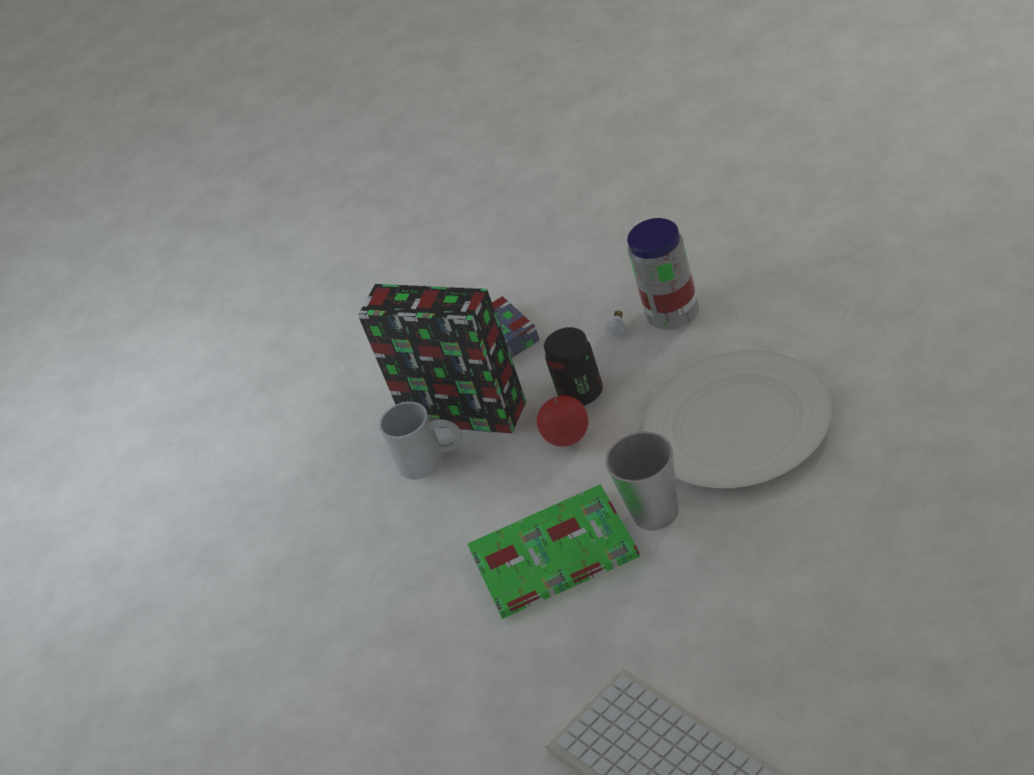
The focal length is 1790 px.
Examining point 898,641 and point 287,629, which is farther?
point 287,629

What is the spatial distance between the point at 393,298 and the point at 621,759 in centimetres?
68.6

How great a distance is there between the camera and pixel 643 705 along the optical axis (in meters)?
1.983

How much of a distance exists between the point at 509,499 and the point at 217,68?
130.2 centimetres

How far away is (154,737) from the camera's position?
214.5cm

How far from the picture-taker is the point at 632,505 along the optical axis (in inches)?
84.63

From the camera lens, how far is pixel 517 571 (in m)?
2.172

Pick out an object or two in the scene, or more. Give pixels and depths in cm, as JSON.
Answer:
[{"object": "bulb", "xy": [615, 325], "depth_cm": 242.8}, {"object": "book", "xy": [552, 550], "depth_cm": 218.1}]

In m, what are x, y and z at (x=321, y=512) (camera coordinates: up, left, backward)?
(-0.165, 0.257, -2.347)

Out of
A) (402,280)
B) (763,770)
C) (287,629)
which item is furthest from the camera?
(402,280)

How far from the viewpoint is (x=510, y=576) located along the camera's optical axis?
216.8cm

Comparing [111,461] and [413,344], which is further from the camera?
[111,461]

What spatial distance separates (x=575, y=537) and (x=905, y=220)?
2.248 ft

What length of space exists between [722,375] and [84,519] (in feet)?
2.933

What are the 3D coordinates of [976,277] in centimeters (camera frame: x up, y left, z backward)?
(14.5, -60.6, -235.3)

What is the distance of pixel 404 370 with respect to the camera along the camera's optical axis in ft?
7.678

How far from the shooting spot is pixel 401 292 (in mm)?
2298

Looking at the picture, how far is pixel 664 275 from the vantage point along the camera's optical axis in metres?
2.357
